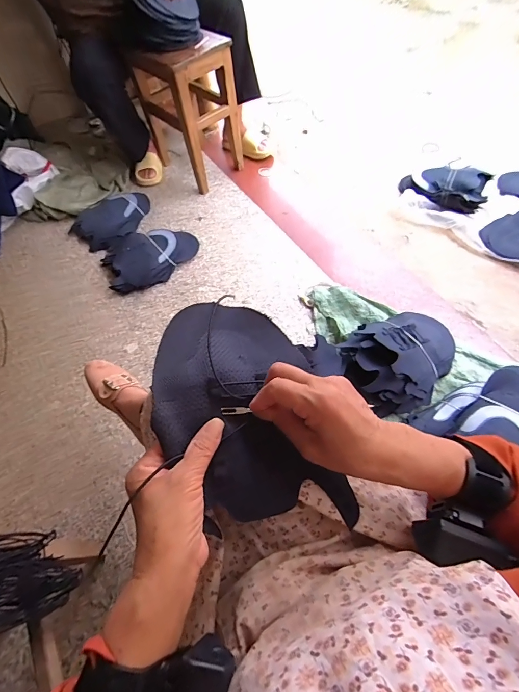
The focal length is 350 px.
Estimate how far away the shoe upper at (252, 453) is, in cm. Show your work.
Edge pixels: (201, 302), (273, 516)
Physical size: about 21.8 cm
Apparent size = sqrt((273 - 201)^2 + (516 - 302)^2) = 226 px
Distance from the camera = focal length * physical size / apparent size = 350 * 21.8 / 226 = 33.8 cm
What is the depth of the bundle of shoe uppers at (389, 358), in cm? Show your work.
Edge pixels: (338, 349), (455, 349)
Physical size: about 29.2 cm
Apparent size = 455 - 338 = 117 px
Distance from the camera = focal length * physical size / apparent size = 350 * 29.2 / 117 = 87.4 cm
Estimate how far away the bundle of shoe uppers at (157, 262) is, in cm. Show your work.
Edge pixels: (110, 271), (198, 241)
Physical size: about 31.0 cm
Apparent size = sqrt((198 - 110)^2 + (271 - 241)^2) = 93 px
Distance from the camera = focal length * physical size / apparent size = 350 * 31.0 / 93 = 116.7 cm
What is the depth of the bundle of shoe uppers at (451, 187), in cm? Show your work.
Edge pixels: (400, 179), (487, 199)
Physical size: about 32.3 cm
Apparent size = sqrt((487 - 400)^2 + (199 - 179)^2) = 89 px
Distance from the camera = focal length * physical size / apparent size = 350 * 32.3 / 89 = 127.0 cm
